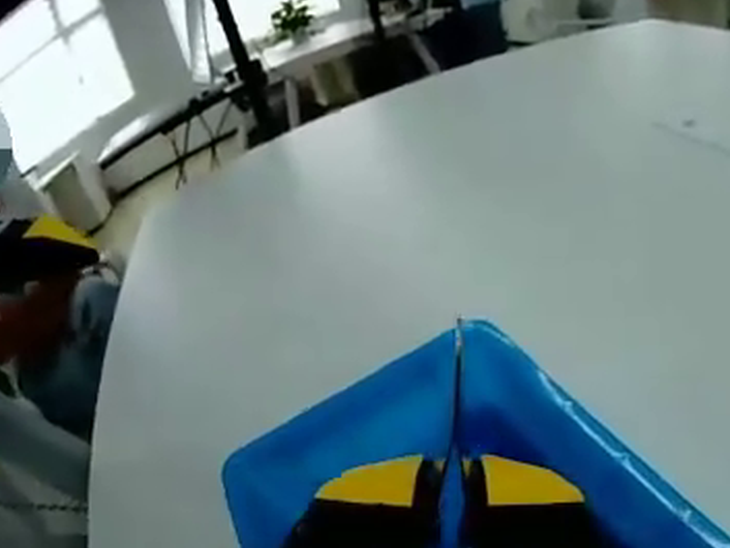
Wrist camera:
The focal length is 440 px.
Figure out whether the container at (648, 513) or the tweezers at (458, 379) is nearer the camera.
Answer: That would be the container.
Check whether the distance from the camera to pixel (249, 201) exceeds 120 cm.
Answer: no
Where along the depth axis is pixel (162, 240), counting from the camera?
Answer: It's about 51 cm away.
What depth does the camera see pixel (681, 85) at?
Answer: Estimated at 40 cm.
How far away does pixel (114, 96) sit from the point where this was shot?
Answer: It's roughly 337 cm from the lens.
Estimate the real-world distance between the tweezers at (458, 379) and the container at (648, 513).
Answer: 9 cm or so.
